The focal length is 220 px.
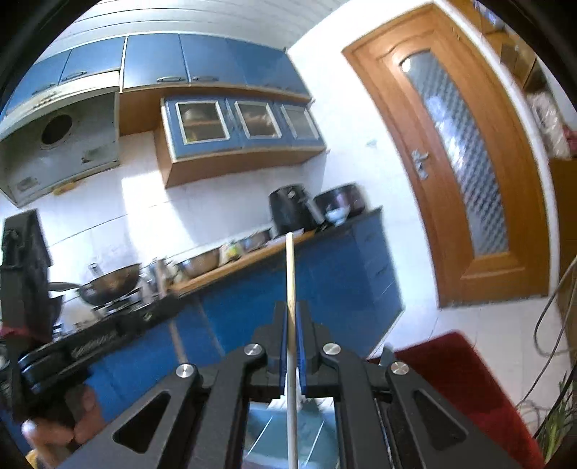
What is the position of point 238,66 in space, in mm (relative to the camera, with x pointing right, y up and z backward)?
(-323, 1174, -1021)

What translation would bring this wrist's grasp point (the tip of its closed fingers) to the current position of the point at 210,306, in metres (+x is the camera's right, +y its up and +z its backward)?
(-0.252, -0.142, -0.534)

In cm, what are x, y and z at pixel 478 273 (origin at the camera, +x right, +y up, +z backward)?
(117.6, -14.3, -100.1)

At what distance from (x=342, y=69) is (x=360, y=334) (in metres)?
1.772

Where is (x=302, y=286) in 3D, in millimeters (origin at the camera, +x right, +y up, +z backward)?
(53, -148, -907)

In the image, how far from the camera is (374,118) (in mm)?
1193

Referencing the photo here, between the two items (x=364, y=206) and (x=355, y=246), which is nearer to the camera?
(x=355, y=246)

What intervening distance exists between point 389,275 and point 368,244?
32.8 cm

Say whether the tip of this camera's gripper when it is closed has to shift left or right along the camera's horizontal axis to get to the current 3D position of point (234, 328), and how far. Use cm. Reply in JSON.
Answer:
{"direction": "left", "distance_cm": 18.5}

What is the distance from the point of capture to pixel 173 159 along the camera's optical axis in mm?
835

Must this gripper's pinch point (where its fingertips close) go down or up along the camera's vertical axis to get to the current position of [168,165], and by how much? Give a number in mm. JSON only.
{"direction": "up", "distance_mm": 452}

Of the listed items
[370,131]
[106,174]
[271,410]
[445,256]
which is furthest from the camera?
[370,131]

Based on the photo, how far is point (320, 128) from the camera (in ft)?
4.947

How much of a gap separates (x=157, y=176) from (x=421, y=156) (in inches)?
61.13

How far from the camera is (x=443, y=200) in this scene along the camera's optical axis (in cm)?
106.5

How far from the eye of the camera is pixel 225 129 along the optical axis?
1.010 meters

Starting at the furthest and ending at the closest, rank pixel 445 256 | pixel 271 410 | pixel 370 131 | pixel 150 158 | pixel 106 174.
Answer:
pixel 370 131, pixel 445 256, pixel 150 158, pixel 106 174, pixel 271 410

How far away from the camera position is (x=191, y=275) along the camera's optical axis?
0.803 metres

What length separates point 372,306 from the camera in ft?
3.998

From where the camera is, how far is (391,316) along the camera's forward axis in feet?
4.468

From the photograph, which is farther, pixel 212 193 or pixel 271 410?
pixel 212 193

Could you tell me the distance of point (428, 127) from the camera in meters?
0.965

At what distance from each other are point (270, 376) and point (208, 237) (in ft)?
4.019

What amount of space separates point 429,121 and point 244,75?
115.8 centimetres

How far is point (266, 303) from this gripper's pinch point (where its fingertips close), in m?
0.686

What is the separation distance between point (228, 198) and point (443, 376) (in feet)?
4.423

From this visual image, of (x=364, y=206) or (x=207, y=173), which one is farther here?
(x=364, y=206)
